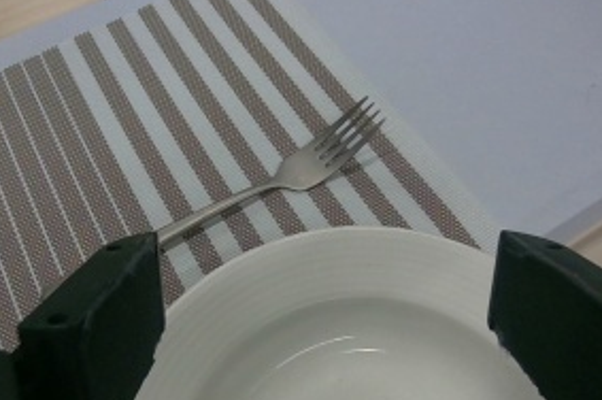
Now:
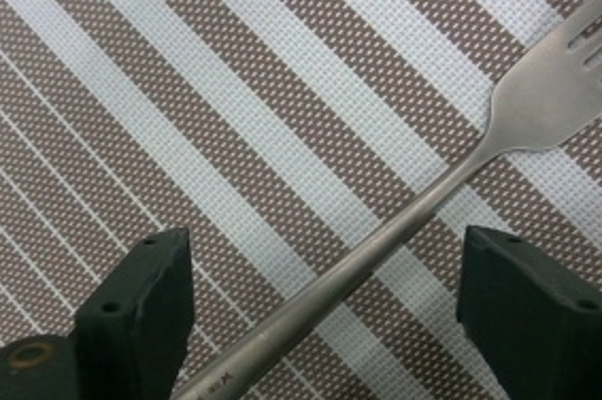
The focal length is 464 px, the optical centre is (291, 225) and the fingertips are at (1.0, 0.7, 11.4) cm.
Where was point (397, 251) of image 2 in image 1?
[219, 222]
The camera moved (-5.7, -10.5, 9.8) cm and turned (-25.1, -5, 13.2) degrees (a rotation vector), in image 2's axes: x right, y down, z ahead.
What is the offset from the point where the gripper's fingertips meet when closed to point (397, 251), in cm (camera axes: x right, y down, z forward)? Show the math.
In image 1: (219, 222)
Lens distortion: small
Without the rotation = (219, 222) rotated by (25.1, 5, -13.2) degrees = (232, 21)
Disparity in y = 21 - 251 = -230 px
Pixels from centre = 21 - 225 = -204 px
Depth = (focal length * move down - pixels from centre * move ahead) / disparity = (464 * (-10.5) - (-204) * 9.8) / (-230) = (-4872 - (-1999.2)) / (-230) = -2872.8 / (-230) = 12.5 cm
Right of the camera = (x - centre x) * depth / focal length = (397 - 291) * 12.5 / 464 = 2.9 cm
Down from the camera = (y - centre y) * depth / focal length = (251 - 225) * 12.5 / 464 = 0.7 cm
From the fingertips = (right, down, depth) - fingertips = (2.9, 0.7, 12.5) - (1.0, 0.7, 11.4) = (1.9, 0.0, 1.1) cm
Would the fingertips close on that exact spot? maybe
